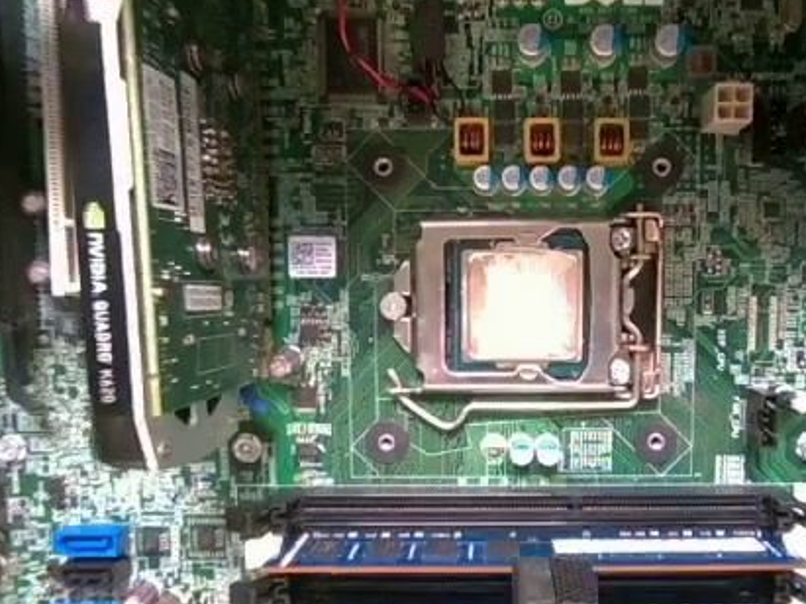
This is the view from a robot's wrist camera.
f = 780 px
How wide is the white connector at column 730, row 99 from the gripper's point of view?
12 mm
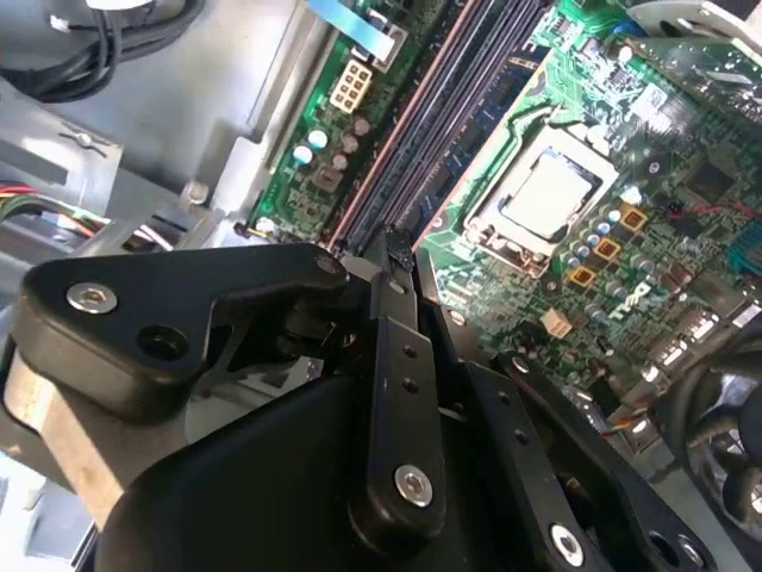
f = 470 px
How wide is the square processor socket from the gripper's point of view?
66 mm
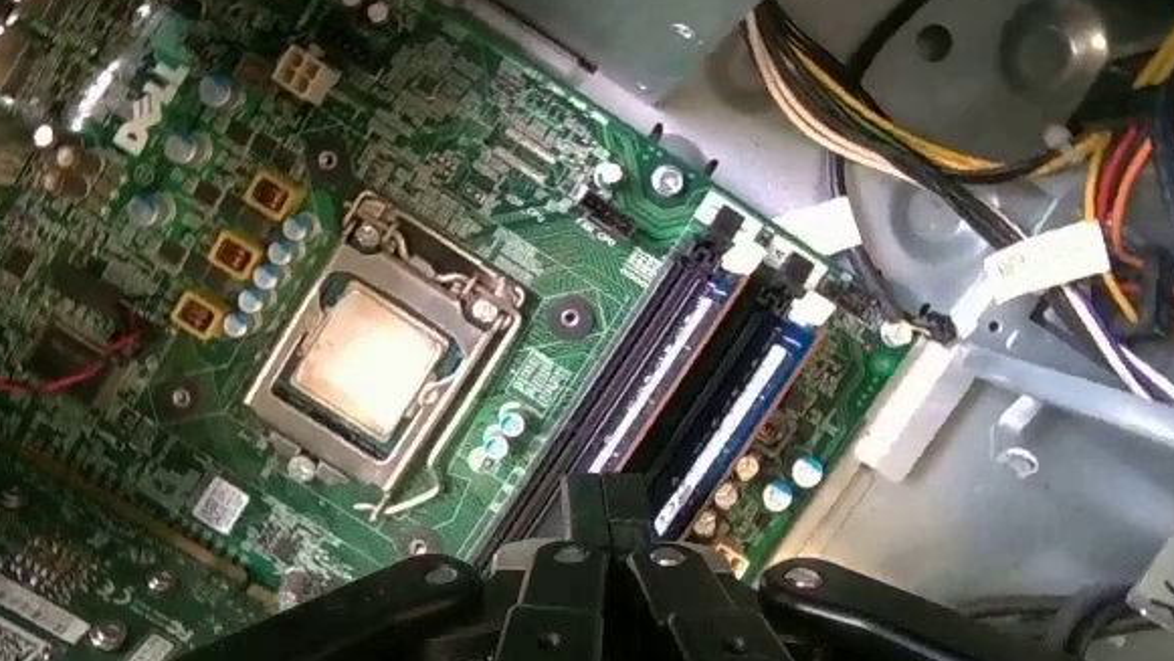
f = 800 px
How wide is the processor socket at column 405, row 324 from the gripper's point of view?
50 mm
